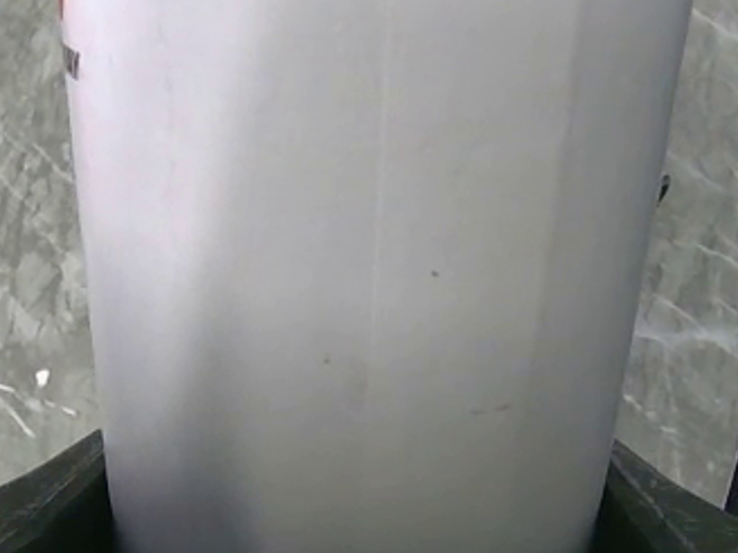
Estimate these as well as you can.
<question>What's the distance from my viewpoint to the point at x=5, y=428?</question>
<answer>34.5 centimetres</answer>
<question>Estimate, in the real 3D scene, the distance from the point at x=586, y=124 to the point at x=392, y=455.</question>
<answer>3.3 centimetres</answer>
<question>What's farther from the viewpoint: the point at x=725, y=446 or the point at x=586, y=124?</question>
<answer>the point at x=725, y=446</answer>
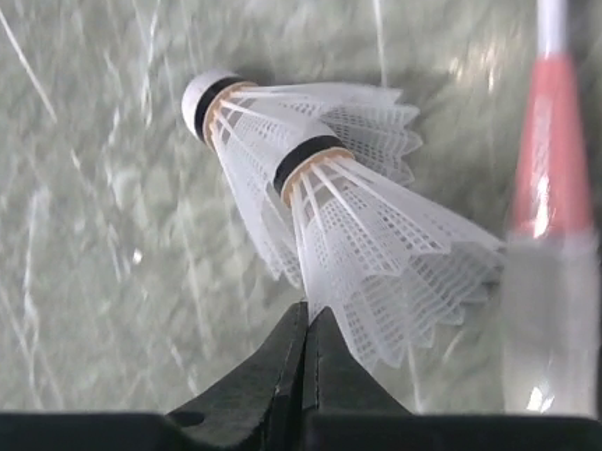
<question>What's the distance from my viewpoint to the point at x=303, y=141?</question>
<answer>15.6 centimetres</answer>
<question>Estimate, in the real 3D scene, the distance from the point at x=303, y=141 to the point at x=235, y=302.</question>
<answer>10.5 centimetres</answer>
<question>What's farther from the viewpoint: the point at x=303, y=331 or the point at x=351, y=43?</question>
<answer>the point at x=351, y=43</answer>
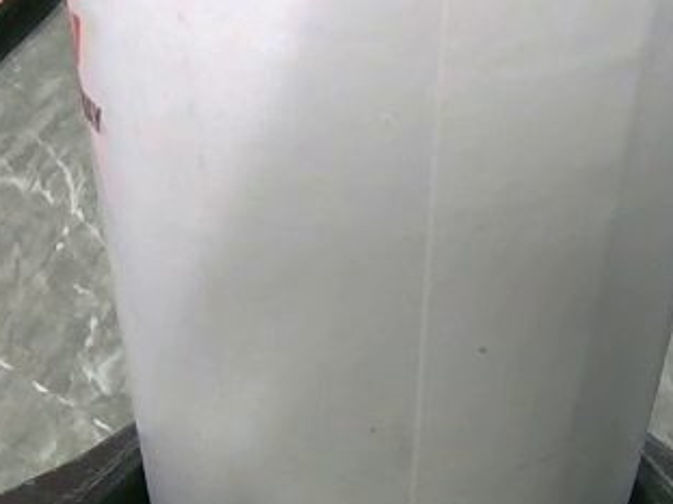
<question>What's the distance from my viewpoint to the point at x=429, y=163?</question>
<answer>6.7 centimetres</answer>
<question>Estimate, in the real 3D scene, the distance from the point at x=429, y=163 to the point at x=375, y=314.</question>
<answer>1.4 centimetres</answer>
